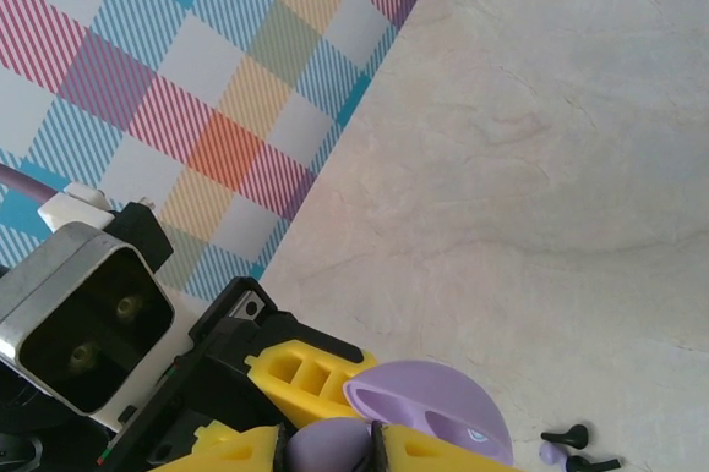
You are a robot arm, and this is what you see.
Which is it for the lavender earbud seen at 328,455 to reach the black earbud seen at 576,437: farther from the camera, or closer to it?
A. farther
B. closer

A

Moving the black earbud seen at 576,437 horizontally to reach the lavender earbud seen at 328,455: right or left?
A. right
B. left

B

